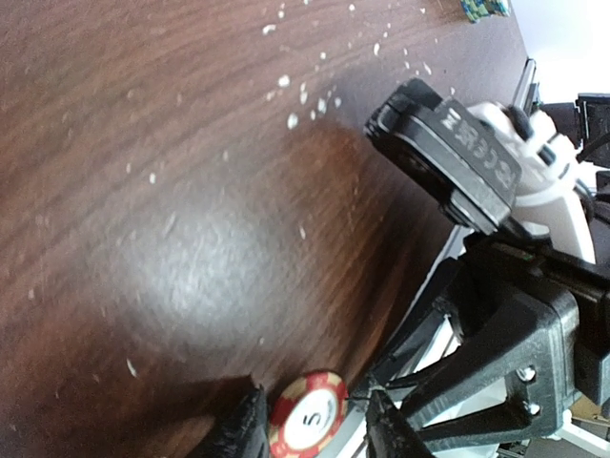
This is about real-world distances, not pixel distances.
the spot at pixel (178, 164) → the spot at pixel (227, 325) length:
0.05 metres
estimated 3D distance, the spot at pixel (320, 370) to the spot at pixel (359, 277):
0.04 metres
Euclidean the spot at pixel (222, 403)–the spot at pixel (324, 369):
0.04 metres
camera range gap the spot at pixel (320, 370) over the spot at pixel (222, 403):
0.03 metres
